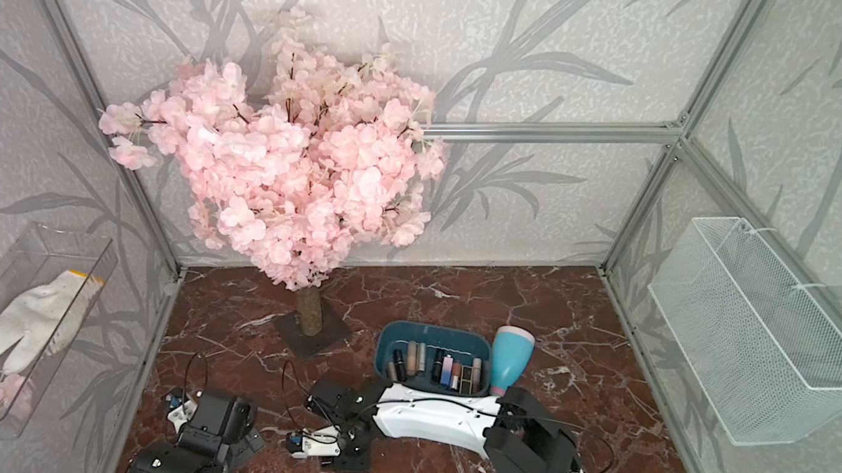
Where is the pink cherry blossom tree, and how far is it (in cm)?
(336, 155), 67.5 cm
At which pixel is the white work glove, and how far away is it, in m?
(39, 321), 0.686 m
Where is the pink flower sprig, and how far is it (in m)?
(1, 397), 0.609 m
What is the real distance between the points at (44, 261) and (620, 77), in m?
1.12
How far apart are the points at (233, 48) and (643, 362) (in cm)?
111.3
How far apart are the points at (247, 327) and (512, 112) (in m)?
0.77
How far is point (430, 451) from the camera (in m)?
0.91
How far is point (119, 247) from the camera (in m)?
1.03
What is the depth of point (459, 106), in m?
0.94
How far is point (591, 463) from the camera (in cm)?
89.5
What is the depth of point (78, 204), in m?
0.89
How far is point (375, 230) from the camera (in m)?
0.76
